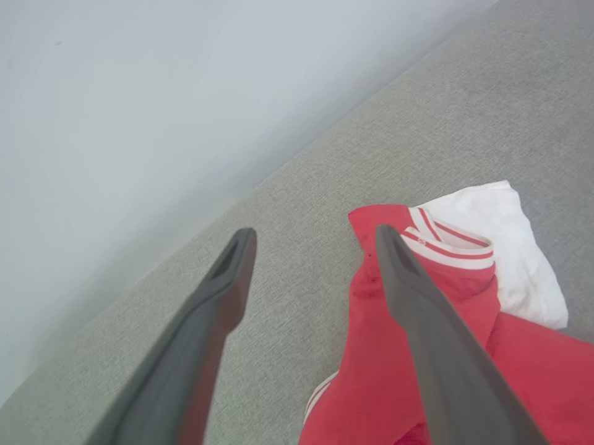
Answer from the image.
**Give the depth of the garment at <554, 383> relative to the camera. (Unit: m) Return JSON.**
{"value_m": 0.168}

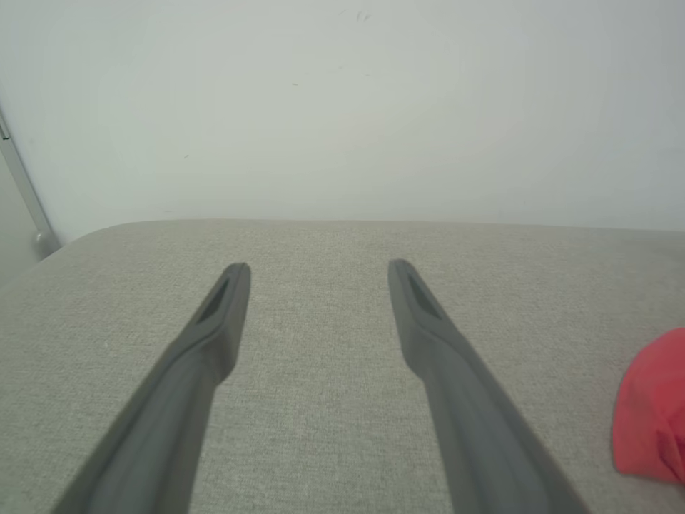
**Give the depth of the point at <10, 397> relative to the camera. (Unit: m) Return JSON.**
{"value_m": 0.231}

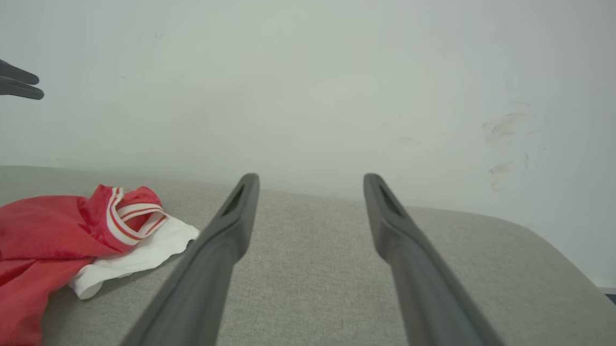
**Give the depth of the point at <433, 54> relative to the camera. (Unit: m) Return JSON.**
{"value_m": 0.497}

